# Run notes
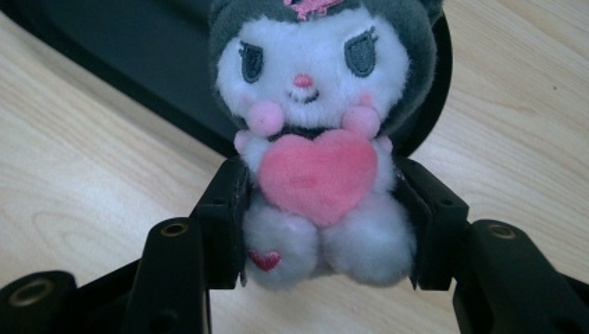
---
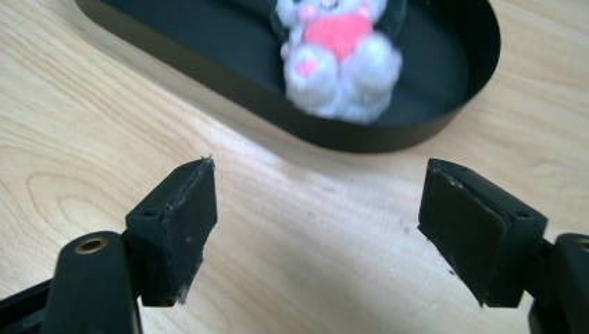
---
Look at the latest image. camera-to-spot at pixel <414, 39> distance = 8.0 in
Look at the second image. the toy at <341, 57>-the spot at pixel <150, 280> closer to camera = The spot at pixel <150, 280>
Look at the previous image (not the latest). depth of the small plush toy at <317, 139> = 3.0 in
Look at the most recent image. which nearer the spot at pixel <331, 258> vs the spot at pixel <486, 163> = The spot at pixel <331, 258>
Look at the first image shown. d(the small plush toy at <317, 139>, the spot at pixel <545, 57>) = 8.8 in
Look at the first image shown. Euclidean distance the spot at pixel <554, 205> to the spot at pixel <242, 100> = 8.9 in
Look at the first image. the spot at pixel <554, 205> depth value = 7.9 in
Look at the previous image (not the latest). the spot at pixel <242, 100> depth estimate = 3.3 in
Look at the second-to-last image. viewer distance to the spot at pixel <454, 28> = 8.1 in
